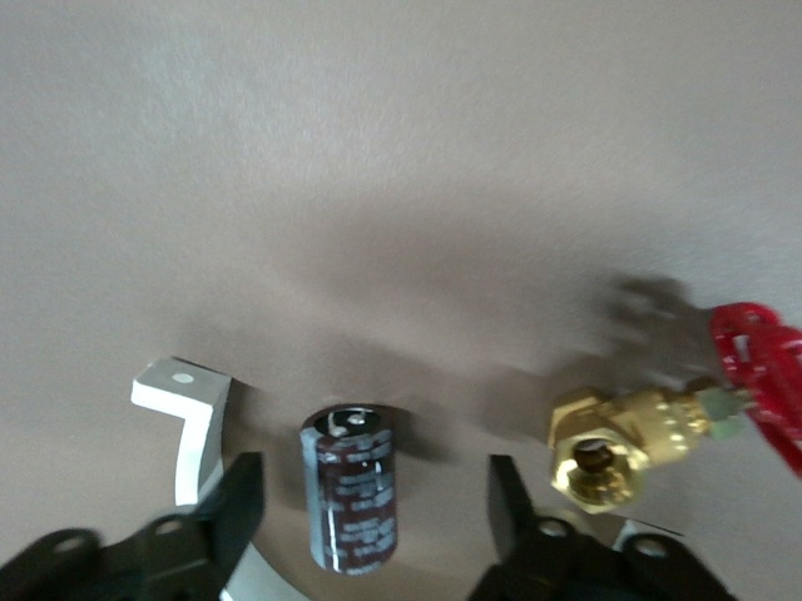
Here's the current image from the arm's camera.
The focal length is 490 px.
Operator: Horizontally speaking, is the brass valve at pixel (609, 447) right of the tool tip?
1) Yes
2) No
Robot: 1
